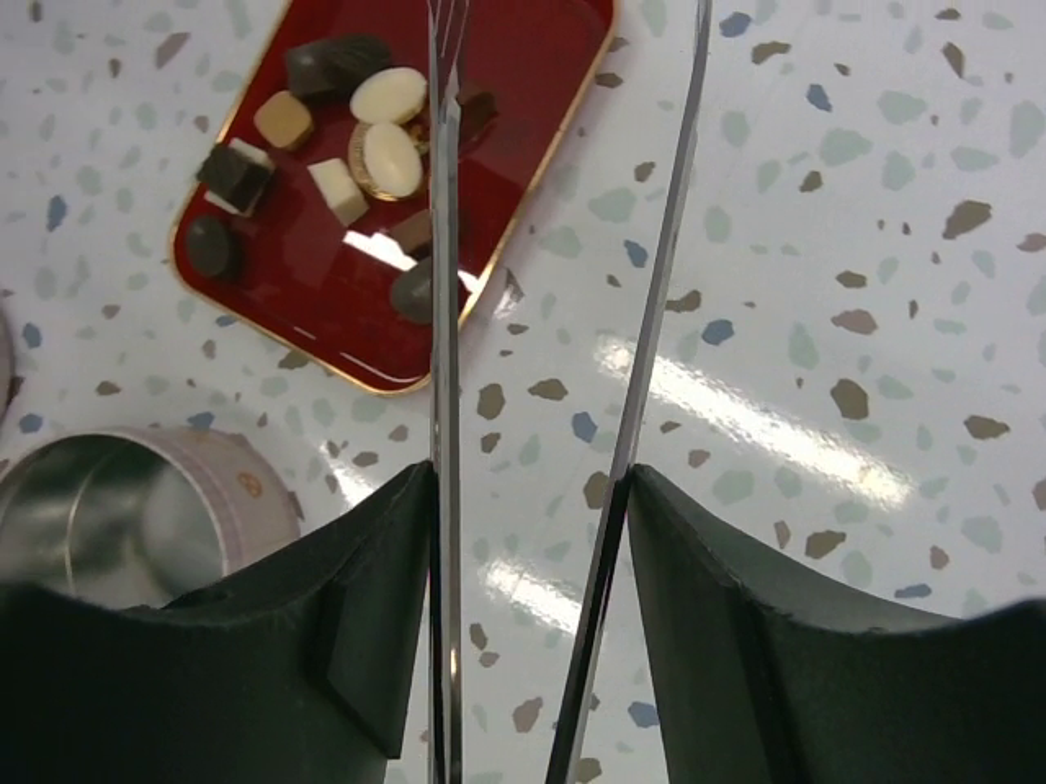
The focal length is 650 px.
The physical width of the chocolate seen at (216, 253) comes out to 2.8 centimetres.
In camera coordinates, the red tray has a depth of 34.7 centimetres.
